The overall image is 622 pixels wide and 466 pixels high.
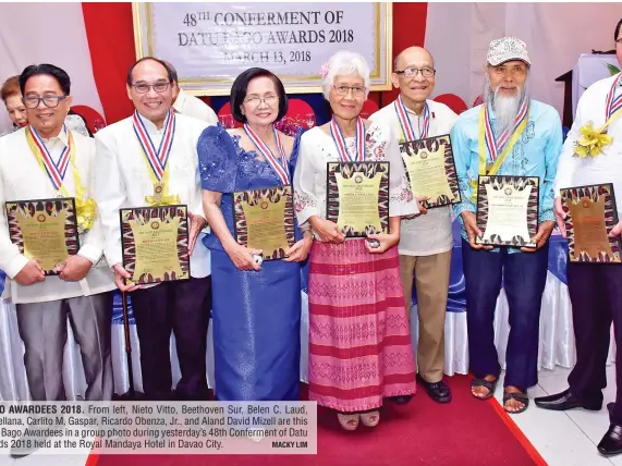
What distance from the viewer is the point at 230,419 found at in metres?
2.69

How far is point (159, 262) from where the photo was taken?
2376mm

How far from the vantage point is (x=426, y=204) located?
267 cm

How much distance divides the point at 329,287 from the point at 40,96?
1.37 metres

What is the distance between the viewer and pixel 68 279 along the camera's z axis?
2.47m

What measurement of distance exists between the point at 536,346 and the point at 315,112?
2.79m

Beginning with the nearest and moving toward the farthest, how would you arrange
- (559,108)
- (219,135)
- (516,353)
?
(219,135), (516,353), (559,108)

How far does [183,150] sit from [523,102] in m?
1.48

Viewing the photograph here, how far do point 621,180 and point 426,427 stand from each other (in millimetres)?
1364

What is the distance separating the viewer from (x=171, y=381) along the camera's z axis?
9.20 feet

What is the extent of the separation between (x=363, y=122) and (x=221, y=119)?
179 cm

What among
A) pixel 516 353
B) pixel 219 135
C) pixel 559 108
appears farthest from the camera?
pixel 559 108

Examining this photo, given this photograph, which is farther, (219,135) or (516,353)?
(516,353)

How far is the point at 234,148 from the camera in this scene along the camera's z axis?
7.78 feet

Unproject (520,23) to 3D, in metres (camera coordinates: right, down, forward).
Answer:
(1.87, -1.88, 5.31)

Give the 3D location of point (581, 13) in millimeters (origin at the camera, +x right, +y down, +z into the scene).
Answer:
(2474, -2010, 5427)

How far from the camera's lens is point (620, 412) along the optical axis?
252 centimetres

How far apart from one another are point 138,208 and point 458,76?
3792mm

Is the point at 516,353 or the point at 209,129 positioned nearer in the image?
the point at 209,129

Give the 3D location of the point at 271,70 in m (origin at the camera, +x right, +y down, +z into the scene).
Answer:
(-0.32, -1.33, 4.89)

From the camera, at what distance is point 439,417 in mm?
2822

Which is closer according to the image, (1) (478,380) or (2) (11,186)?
(2) (11,186)

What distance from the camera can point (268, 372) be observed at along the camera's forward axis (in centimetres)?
262
